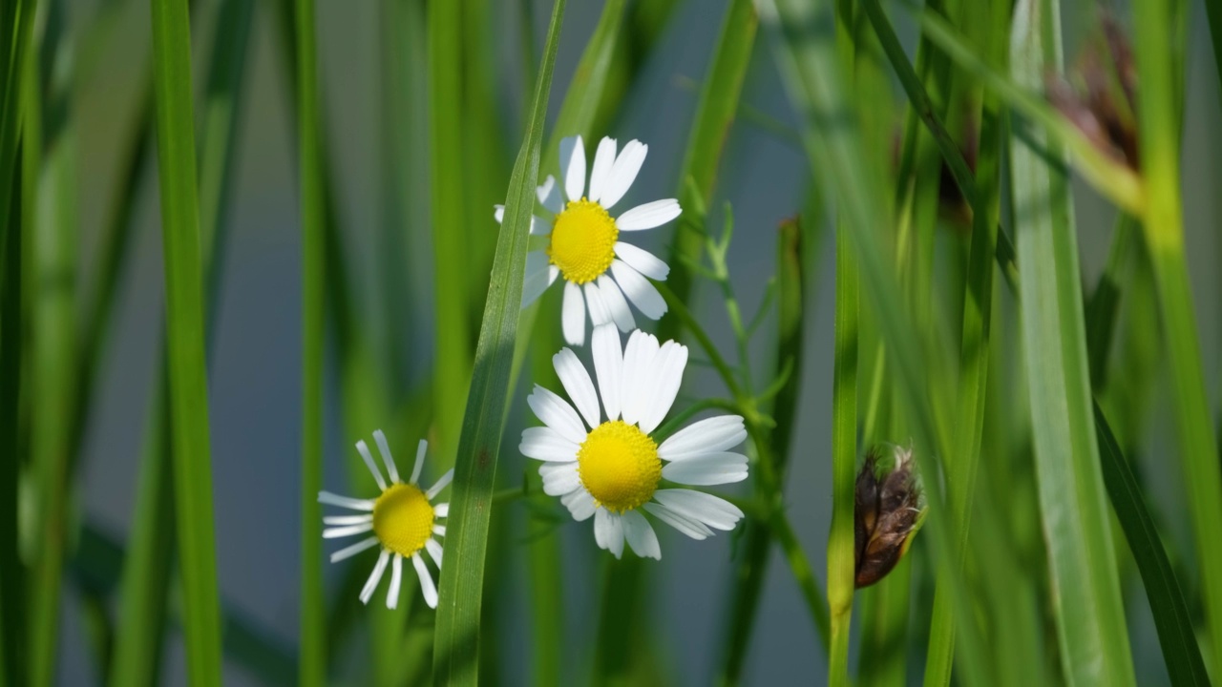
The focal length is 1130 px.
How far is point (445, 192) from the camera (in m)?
0.14
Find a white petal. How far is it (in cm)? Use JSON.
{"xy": [609, 366], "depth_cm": 11.4}
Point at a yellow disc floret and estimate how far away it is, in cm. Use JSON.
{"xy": [619, 466], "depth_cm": 11.1}
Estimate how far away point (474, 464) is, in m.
0.10
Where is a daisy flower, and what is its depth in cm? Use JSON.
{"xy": [629, 448], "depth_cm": 11.2}
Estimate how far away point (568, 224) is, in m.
0.12
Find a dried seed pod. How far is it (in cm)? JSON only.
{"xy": [885, 513], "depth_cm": 11.1}
